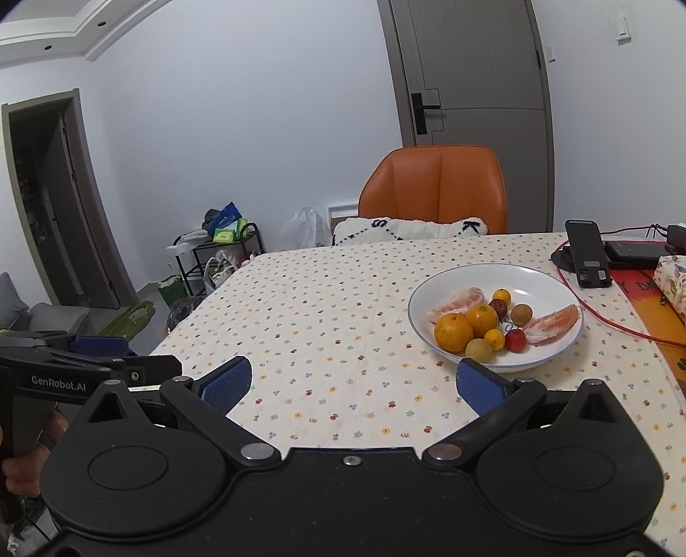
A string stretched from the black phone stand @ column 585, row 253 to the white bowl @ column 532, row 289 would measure 13.8 centimetres.
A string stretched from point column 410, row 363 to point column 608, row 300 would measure 30.1 centimetres.
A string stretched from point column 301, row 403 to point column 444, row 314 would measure 17.6 centimetres.
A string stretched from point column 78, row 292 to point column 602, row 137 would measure 444.9 centimetres.
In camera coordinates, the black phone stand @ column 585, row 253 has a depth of 39.5 centimetres.
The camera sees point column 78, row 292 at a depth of 258.1 centimetres.
